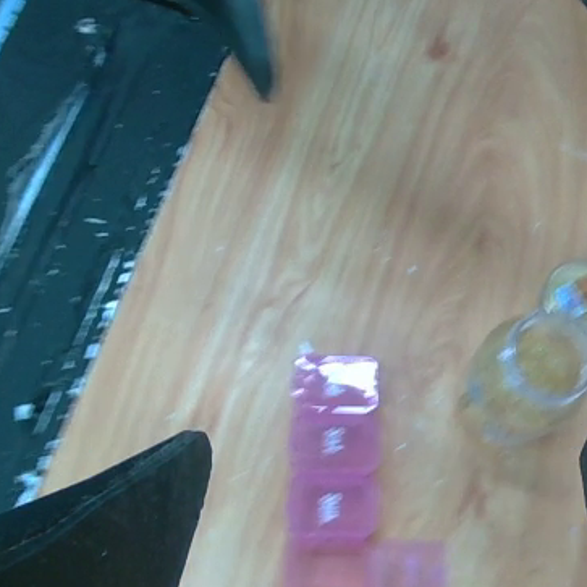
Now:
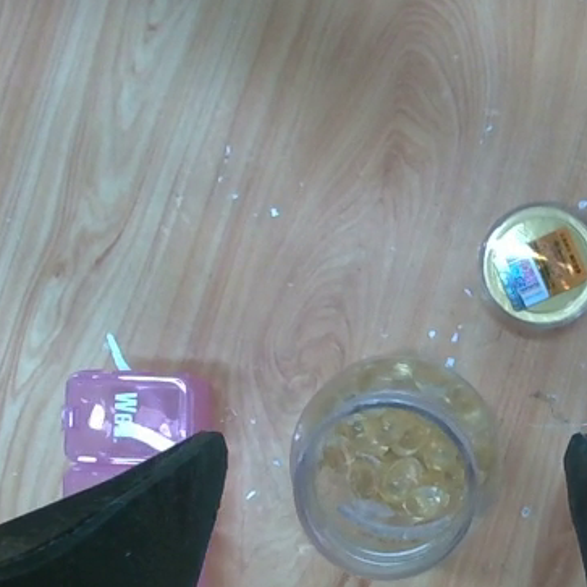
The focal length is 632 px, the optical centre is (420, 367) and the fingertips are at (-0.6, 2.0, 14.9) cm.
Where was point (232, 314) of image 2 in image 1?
[386, 331]
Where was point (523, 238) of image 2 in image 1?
[570, 278]
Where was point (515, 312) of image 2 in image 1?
[570, 319]
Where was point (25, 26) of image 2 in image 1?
[254, 162]
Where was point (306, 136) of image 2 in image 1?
[429, 227]
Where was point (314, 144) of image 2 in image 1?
[434, 231]
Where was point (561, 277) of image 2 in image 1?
out of view
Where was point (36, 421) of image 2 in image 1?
[252, 398]
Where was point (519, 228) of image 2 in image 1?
[567, 273]
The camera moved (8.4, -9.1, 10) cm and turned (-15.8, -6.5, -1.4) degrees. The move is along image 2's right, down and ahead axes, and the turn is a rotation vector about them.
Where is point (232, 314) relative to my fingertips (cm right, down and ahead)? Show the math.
Match in image 1: (386, 331)
Lens distortion: small
With the camera's turn undone = (386, 331) rotated by (15.8, 6.5, 1.4) degrees = (462, 148)
Disparity in x = 462 - 232 = 230 px
Pixels from centre = 462 - 420 = 42 px
Depth = (focal length * move right - pixels from centre * move ahead) / disparity = (632 * 8.4 - 42 * 10) / 230 = (5308.8 - 420) / 230 = 4888.8 / 230 = 21.3 cm
Right of the camera = (x - centre x) * depth / focal length = (232 - 420) * 21.3 / 632 = -6.3 cm
Down from the camera = (y - centre y) * depth / focal length = (314 - 367) * 21.3 / 632 = -1.8 cm
Offset = (right, down, depth) - fingertips = (-6.3, -1.8, 21.3) - (-0.6, 2.0, 14.9) = (-5.7, -3.8, 6.4) cm
Between the fingers? no
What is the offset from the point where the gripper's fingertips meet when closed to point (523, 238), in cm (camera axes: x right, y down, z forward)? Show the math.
Match in image 1: (570, 278)
Lens distortion: small
With the camera's turn undone = (570, 278) rotated by (15.8, 6.5, 1.4) degrees = (670, 86)
Disparity in y = 86 - 238 = -152 px
Pixels from centre = 86 - 367 = -281 px
Depth = (focal length * move down - pixels from centre * move ahead) / disparity = (632 * (-9.1) - (-281) * 10) / (-152) = (-5751.2 - (-2810)) / (-152) = -2941.2 / (-152) = 19.3 cm
Right of the camera = (x - centre x) * depth / focal length = (523 - 420) * 19.3 / 632 = 3.1 cm
Down from the camera = (y - centre y) * depth / focal length = (238 - 367) * 19.3 / 632 = -3.9 cm
Offset = (right, down, depth) - fingertips = (3.1, -3.9, 19.3) - (-0.6, 2.0, 14.9) = (3.7, -5.9, 4.4) cm
Between the fingers? no
